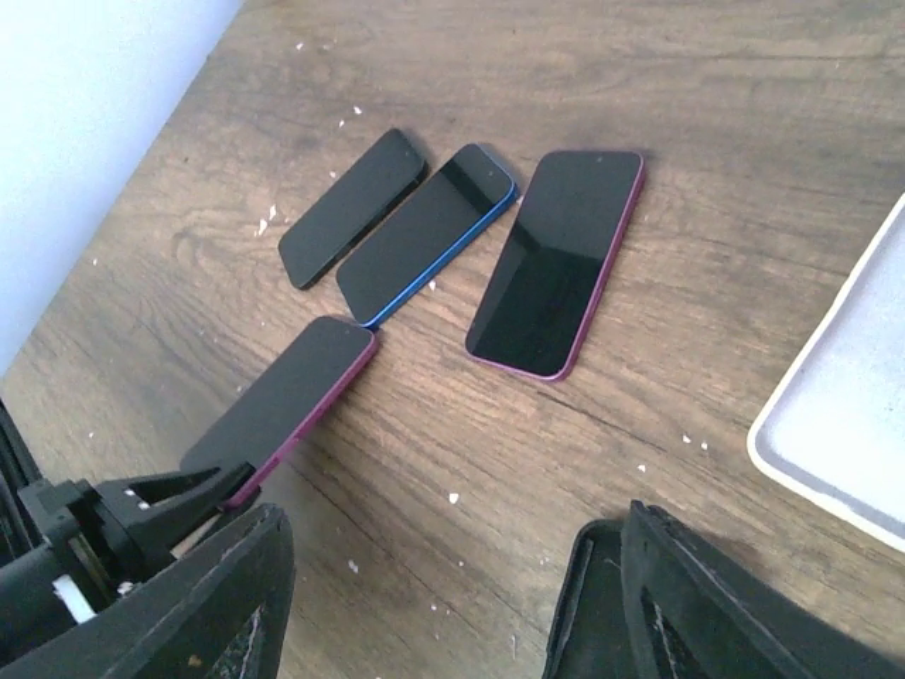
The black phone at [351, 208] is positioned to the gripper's left.
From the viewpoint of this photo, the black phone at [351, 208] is 445 mm away.
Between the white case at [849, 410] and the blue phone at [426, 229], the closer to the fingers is the white case.
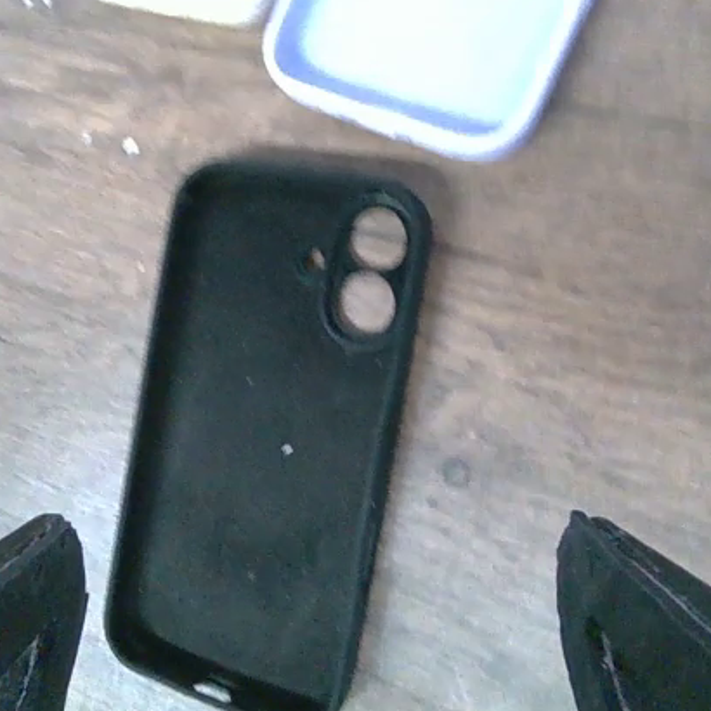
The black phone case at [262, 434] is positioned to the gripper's left.
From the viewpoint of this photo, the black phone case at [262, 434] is 193 mm away.
